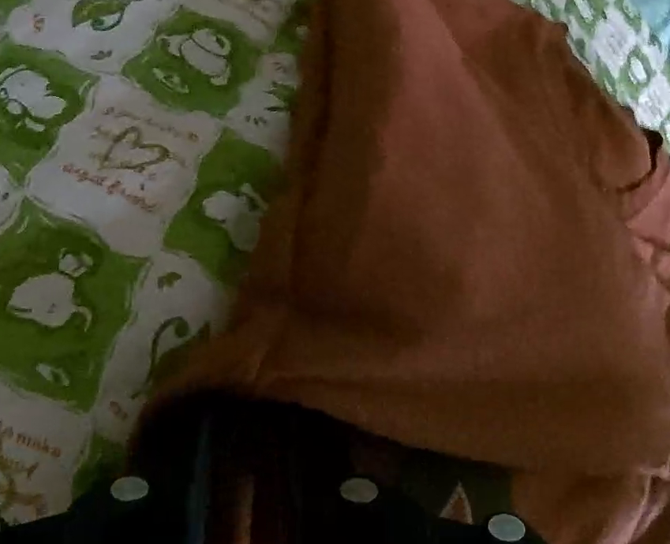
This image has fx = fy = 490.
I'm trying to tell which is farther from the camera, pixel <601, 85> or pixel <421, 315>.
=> pixel <601, 85>
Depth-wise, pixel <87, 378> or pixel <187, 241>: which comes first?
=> pixel <87, 378>
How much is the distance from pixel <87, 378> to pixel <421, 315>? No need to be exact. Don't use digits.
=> four inches
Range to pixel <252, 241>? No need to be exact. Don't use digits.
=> five inches
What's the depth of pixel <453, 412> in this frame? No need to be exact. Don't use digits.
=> six inches
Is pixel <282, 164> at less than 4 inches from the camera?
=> nope
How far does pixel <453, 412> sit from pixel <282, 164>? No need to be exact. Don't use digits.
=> four inches
